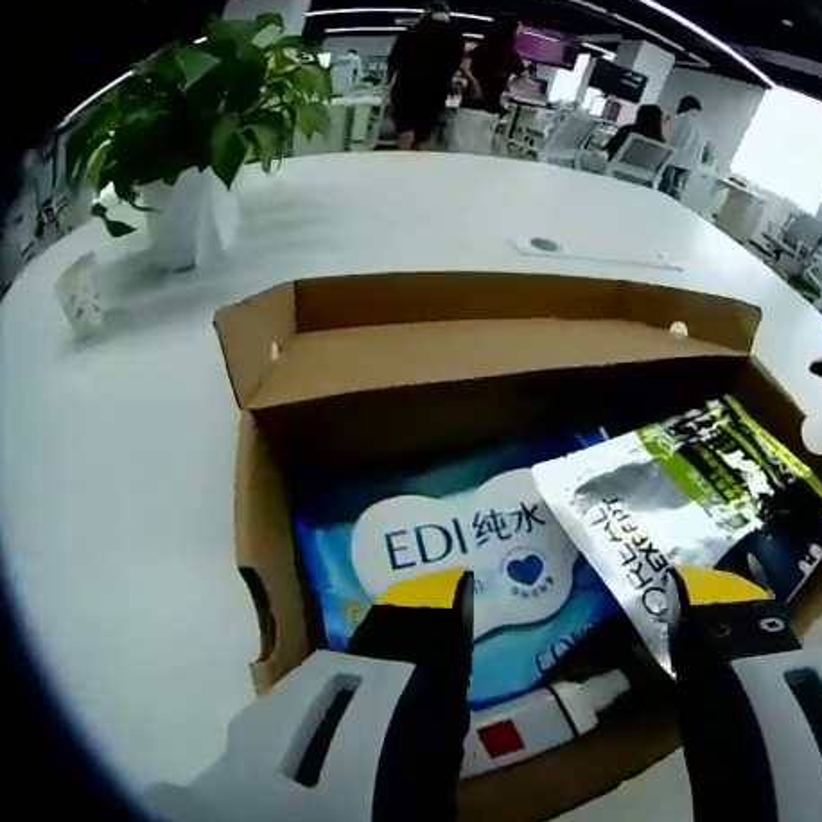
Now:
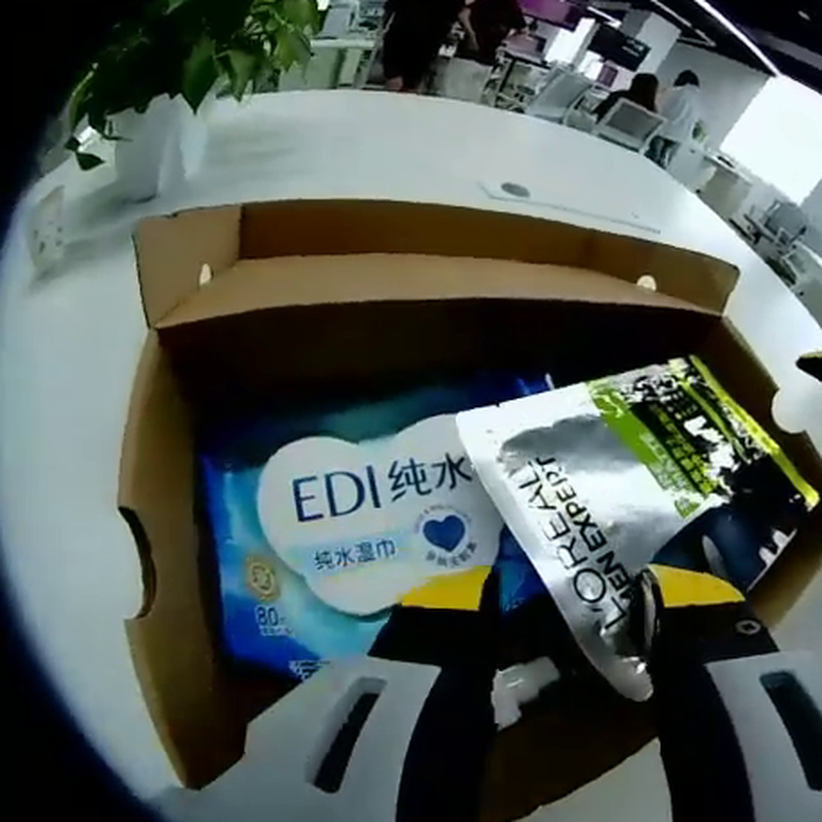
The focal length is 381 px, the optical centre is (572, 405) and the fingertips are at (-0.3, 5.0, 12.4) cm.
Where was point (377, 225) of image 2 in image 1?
[422, 294]
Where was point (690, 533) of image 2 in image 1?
[736, 553]
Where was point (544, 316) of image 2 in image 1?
[593, 377]
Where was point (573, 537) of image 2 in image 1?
[640, 562]
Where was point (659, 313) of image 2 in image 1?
[694, 361]
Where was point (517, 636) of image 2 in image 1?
[593, 651]
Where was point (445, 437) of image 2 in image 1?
[522, 487]
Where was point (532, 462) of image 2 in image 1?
[599, 503]
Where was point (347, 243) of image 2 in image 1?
[397, 313]
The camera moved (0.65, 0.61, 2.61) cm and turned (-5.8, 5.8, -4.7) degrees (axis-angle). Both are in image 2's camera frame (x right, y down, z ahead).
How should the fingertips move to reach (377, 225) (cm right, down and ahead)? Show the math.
In image 1: (422, 294)
Lens distortion: too large to triangulate
Depth ≈ 21.6 cm
Right of the camera ≈ -13.4 cm
Down from the camera ≈ -12.4 cm
From the fingertips = (right, down, depth) - fingertips = (-13.4, -12.4, 21.6) - (-0.3, 5.0, 12.4) = (-13.1, -17.4, 9.2) cm
Between the fingers? no
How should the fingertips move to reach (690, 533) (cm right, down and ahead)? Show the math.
In image 1: (736, 553)
Lens distortion: too large to triangulate
Depth ≈ 14.1 cm
Right of the camera ≈ 4.7 cm
Down from the camera ≈ 5.2 cm
From the fingertips = (right, down, depth) - fingertips = (4.7, 5.2, 14.1) - (-0.3, 5.0, 12.4) = (5.0, 0.2, 1.7) cm
Between the fingers? no
